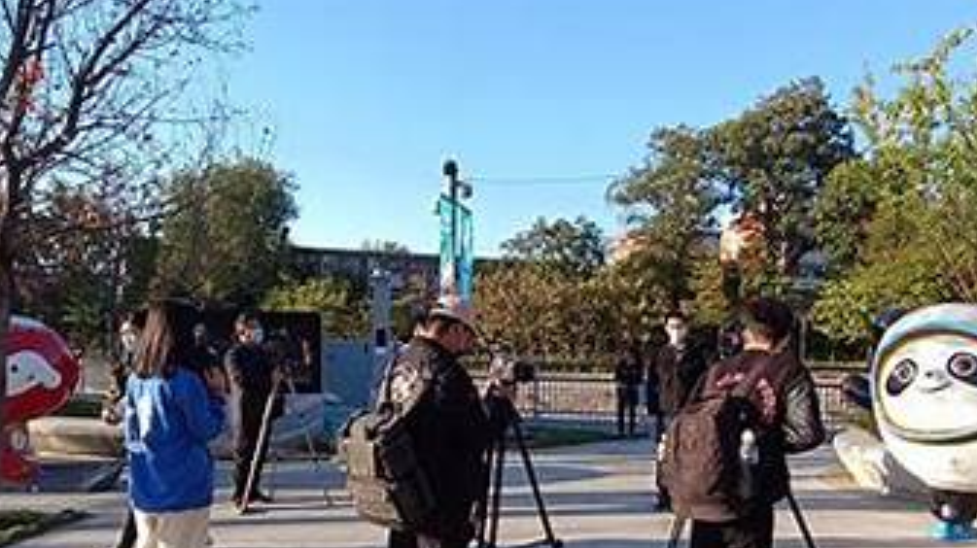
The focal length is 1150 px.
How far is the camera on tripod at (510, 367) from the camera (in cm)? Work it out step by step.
Opposite edges: (489, 368), (535, 368)
Real span ≈ 21.9 cm
Span in pixels = 535 - 489 = 46 px
Distance from the camera = focal length * real span / span in pixels = 1150 * 21.9 / 46 = 547.5 cm
